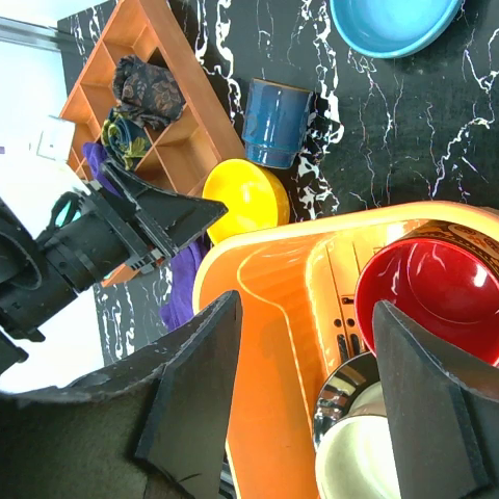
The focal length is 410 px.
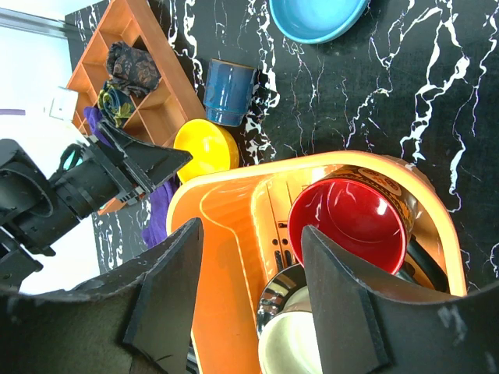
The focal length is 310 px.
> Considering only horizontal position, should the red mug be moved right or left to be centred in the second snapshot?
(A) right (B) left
(B)
